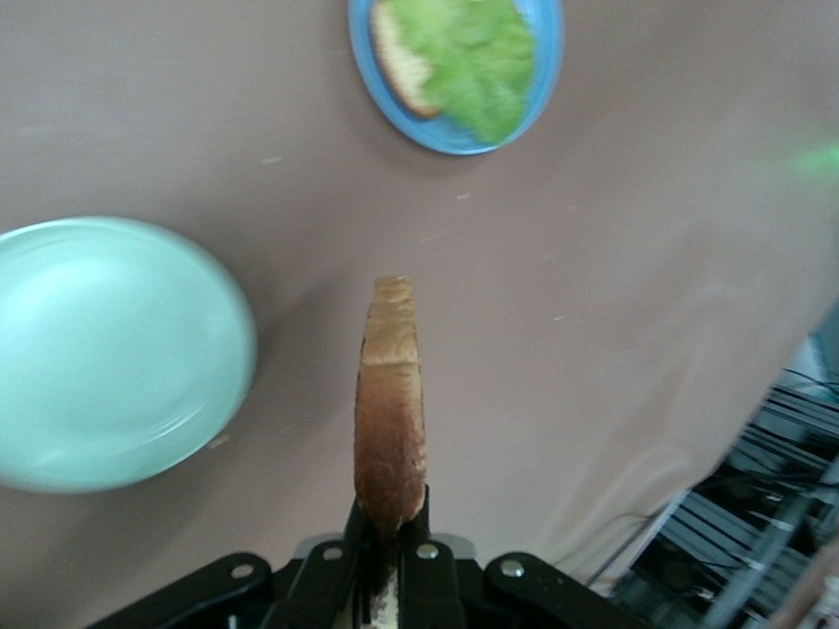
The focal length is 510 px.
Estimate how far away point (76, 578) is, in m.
0.419
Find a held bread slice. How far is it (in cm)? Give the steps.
Position in the image: (390, 419)
Opposite edges: (355, 406), (422, 406)
Size in pixels = 422 − 355 = 67 px
Physical size ≈ 1.8 cm
Depth = focal length × physical size / size in pixels = 510 × 1.8 / 67 = 13.7 cm
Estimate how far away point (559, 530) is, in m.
0.683
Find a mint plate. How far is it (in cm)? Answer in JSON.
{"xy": [112, 354], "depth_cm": 38.3}
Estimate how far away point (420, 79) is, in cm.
42.2
